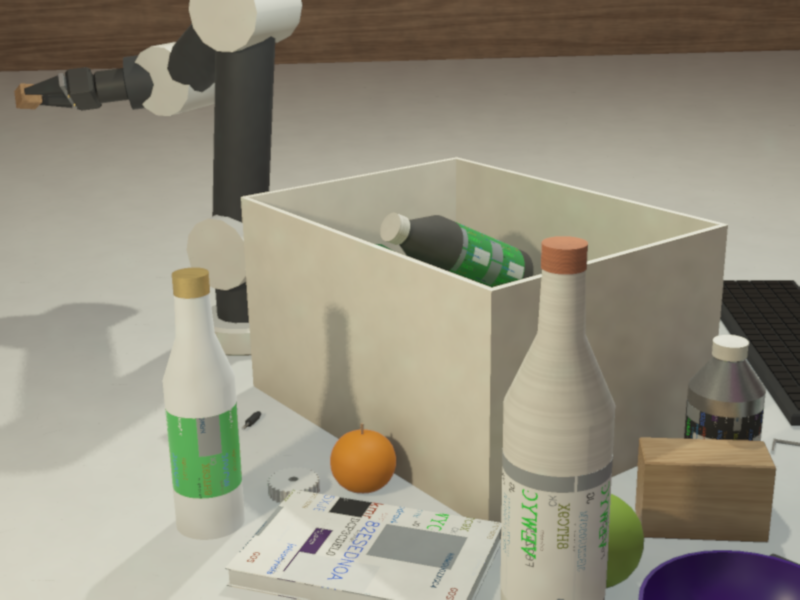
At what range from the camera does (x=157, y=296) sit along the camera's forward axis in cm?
155.7

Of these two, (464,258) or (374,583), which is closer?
(374,583)

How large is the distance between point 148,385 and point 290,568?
449mm

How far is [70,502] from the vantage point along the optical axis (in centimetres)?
101.7

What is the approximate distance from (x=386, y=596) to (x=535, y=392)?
0.720ft

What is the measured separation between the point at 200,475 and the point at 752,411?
1.571 ft

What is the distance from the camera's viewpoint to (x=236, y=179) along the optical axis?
4.224 ft

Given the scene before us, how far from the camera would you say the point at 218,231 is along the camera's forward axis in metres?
1.301

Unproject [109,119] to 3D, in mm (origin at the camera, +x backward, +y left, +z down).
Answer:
(-2890, 756, -470)

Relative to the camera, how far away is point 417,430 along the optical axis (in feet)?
3.317

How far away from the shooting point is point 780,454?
3.553ft

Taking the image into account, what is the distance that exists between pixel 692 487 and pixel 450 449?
0.679ft

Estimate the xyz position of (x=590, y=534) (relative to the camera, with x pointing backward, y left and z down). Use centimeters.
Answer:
(-76.0, -13.0, 16.0)

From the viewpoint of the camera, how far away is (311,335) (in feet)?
3.701

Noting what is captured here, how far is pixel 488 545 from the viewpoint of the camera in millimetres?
907

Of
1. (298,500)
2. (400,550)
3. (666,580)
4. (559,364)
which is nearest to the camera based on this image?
(559,364)

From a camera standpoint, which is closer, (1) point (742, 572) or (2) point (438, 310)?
(1) point (742, 572)
